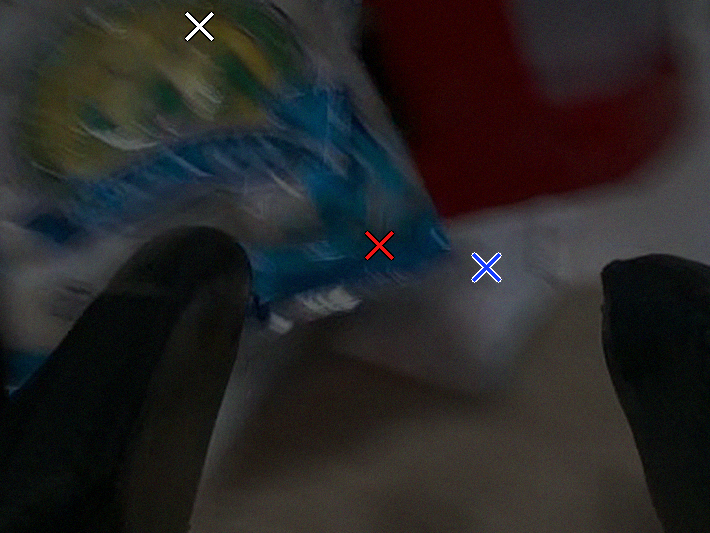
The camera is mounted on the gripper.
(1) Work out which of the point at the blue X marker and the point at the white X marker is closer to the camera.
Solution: The point at the white X marker.
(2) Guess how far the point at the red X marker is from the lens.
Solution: 16.3 cm.
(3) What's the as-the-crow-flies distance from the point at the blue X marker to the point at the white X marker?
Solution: 19.3 cm.
